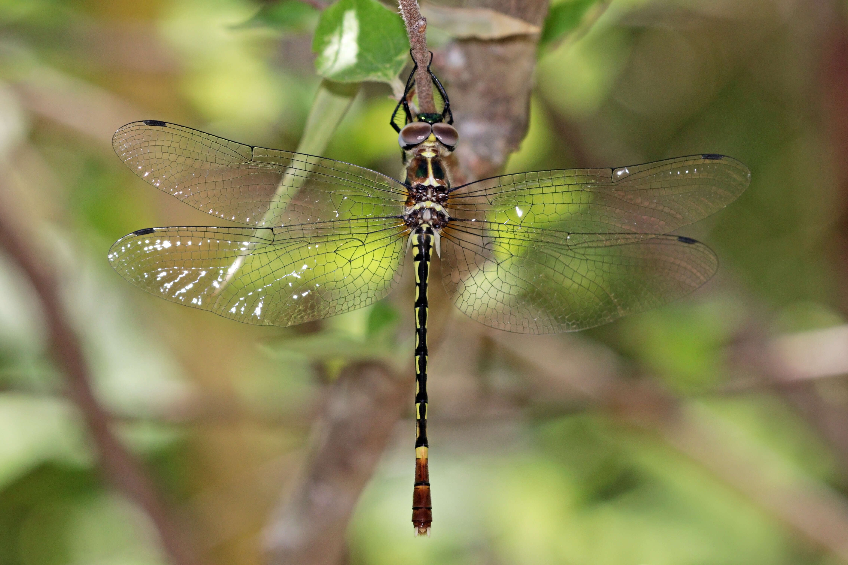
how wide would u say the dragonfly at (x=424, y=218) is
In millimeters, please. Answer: Approx. 67 millimetres
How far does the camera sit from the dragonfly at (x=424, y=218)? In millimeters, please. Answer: Approx. 118 millimetres
